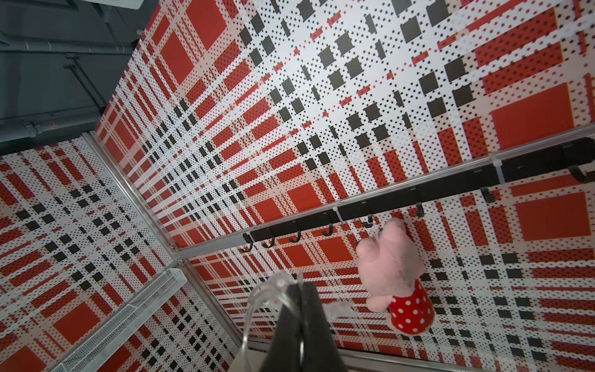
Tell me the distance from the camera to the pink plush.
Options: 340 millimeters | 604 millimeters
Answer: 340 millimeters
Give me the longest visible dimension of the pink plush.
Options: 288 millimeters | 181 millimeters
Answer: 181 millimeters
